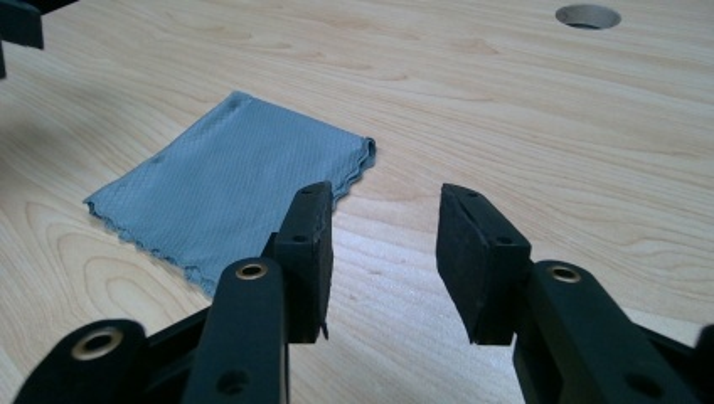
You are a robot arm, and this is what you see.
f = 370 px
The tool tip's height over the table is 6 cm.
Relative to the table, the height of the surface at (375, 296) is 0 cm.
